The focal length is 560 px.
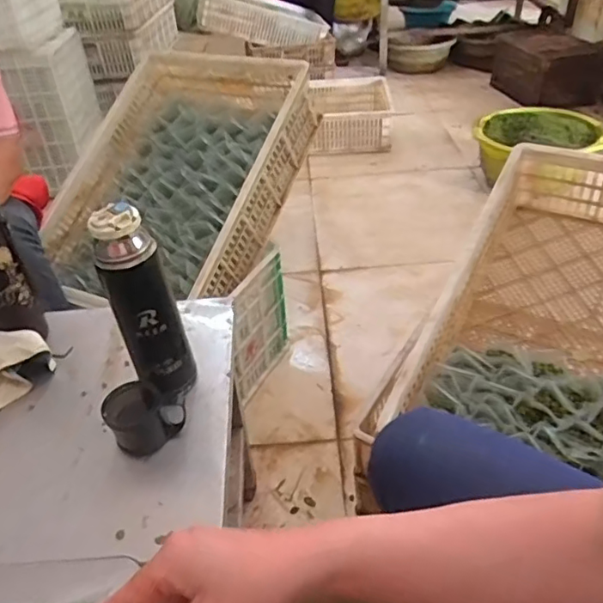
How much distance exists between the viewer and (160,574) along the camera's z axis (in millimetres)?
349

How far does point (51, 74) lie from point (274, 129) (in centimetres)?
113.5

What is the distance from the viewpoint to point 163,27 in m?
2.625

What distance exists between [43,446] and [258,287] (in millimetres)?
626

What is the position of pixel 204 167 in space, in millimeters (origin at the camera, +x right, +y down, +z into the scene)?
(-214, -293, 1224)

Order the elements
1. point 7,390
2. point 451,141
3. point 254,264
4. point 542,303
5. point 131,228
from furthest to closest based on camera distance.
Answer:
point 451,141, point 254,264, point 542,303, point 7,390, point 131,228

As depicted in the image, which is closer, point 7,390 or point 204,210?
point 7,390

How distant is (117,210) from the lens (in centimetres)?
54.0

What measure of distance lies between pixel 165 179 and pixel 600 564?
1095 mm

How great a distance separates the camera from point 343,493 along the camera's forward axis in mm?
1079

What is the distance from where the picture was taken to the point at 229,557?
0.346 meters

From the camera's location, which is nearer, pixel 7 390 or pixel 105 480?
pixel 105 480

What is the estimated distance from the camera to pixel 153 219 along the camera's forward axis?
1159 mm

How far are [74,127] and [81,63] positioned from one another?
35.7cm

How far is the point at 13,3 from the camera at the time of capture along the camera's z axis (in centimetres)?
178.9

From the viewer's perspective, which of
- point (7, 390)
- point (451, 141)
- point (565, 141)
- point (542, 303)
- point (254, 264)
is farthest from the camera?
point (451, 141)

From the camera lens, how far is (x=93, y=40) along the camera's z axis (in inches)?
88.87

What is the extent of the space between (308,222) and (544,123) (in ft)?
3.054

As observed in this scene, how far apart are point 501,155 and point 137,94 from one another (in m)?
1.196

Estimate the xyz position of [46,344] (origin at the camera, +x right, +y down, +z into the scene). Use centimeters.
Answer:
(-33.0, 5.6, 72.1)

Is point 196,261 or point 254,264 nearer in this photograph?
point 196,261

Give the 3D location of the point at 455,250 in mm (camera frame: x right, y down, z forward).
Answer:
(482, -160, 1742)

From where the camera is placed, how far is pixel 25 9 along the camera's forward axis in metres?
1.853
